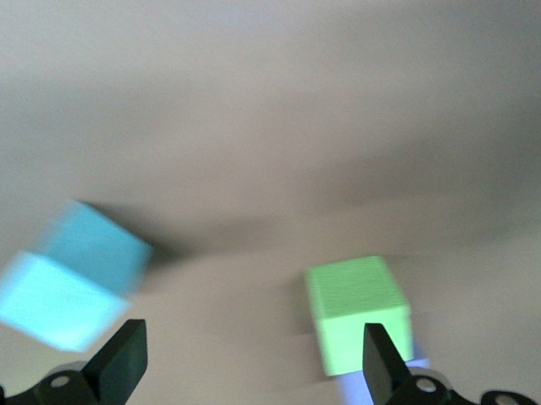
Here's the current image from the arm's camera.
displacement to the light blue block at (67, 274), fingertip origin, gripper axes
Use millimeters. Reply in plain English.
Move the gripper 110 millimetres left, 17 millimetres up and 46 millimetres forward.
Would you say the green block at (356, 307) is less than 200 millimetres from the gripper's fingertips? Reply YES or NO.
YES
